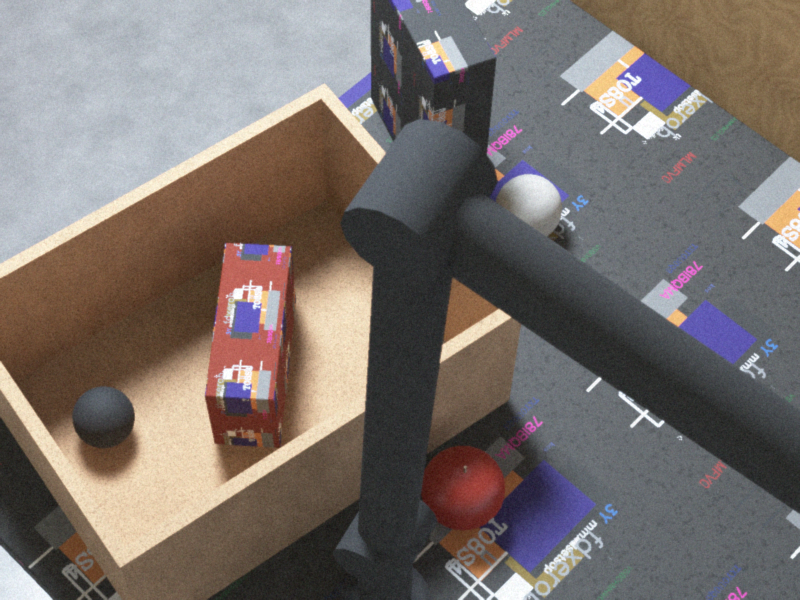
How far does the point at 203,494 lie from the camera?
1443mm

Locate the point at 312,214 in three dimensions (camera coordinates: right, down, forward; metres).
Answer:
(-0.089, -0.087, 1.600)

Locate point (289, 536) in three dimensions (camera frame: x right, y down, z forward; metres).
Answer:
(-0.098, 0.211, 1.407)

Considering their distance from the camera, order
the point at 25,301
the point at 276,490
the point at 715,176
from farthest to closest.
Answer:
the point at 715,176 > the point at 25,301 > the point at 276,490

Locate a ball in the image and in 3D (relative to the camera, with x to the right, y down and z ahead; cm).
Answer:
[532, 202], at (12.9, -9.5, 153.7)

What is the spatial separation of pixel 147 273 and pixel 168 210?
8.5 cm

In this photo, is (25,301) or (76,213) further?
(76,213)

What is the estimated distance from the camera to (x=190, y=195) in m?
1.450

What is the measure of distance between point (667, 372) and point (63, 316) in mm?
803

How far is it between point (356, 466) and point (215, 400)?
13.7 cm

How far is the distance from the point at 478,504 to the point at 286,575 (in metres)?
0.184

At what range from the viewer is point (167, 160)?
2662 mm

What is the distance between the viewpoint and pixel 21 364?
1484 mm

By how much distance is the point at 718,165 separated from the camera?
164.0 centimetres

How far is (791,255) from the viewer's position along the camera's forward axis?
1585mm

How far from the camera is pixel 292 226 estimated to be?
5.225ft

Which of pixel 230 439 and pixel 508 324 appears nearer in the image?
pixel 508 324

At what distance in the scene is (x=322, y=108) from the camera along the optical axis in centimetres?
147.7
